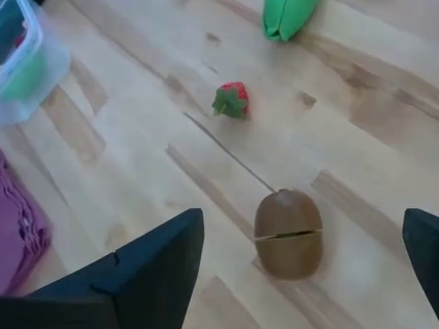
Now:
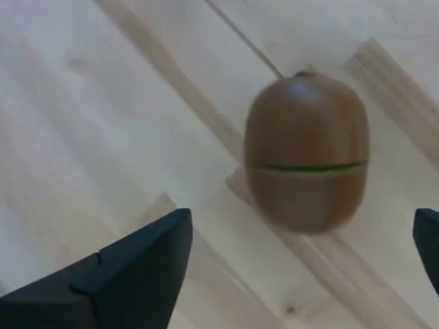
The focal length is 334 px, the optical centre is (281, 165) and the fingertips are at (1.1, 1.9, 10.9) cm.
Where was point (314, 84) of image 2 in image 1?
[288, 193]
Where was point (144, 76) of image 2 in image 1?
[206, 205]
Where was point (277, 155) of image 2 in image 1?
[270, 230]
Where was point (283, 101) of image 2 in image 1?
[271, 202]
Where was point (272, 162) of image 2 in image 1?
[267, 234]
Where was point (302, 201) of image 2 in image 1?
[284, 253]
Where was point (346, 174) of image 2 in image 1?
[308, 236]
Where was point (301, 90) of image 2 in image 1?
[281, 196]
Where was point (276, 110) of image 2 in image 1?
[268, 207]
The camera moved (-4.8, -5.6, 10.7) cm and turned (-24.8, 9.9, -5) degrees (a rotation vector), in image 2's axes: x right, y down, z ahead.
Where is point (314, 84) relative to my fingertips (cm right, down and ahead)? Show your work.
Match in image 1: (288, 193)
Lens distortion: small
With the camera's turn undone = (288, 193) rotated by (24.8, -9.9, 5) degrees = (232, 40)
Disparity in x = 232 - 314 = -82 px
Pixels from centre = 232 - 281 = -49 px
Depth = (focal length * move right - pixels from centre * move ahead) / disparity = (334 * (-4.8) - (-49) * 10.7) / (-82) = (-1603.2 - (-524.3)) / (-82) = -1078.9 / (-82) = 13.2 cm
Right of the camera = (x - centre x) * depth / focal length = (314 - 281) * 13.2 / 334 = 1.3 cm
Down from the camera = (y - centre y) * depth / focal length = (84 - 165) * 13.2 / 334 = -3.2 cm
Offset = (right, down, depth) - fingertips = (1.3, -3.2, 13.2) - (1.1, 1.9, 10.9) = (0.2, -5.1, 2.3) cm
Would the fingertips close on that exact spot? no
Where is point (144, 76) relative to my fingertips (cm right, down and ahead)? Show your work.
Match in image 1: (206, 205)
Lens distortion: small
With the camera's turn undone = (206, 205) rotated by (24.8, -9.9, 5) degrees = (139, 44)
Disparity in y = 44 - 76 = -32 px
Pixels from centre = 44 - 165 = -121 px
Depth = (focal length * move down - pixels from centre * move ahead) / disparity = (334 * (-5.6) - (-121) * 10.7) / (-32) = (-1870.4 - (-1294.7)) / (-32) = -575.7 / (-32) = 18.0 cm
Right of the camera = (x - centre x) * depth / focal length = (144 - 281) * 18.0 / 334 = -7.4 cm
Down from the camera = (y - centre y) * depth / focal length = (76 - 165) * 18.0 / 334 = -4.8 cm
Offset = (right, down, depth) - fingertips = (-7.4, -4.8, 18.0) - (1.1, 1.9, 10.9) = (-8.5, -6.7, 7.1) cm
Would the fingertips close on that exact spot? no
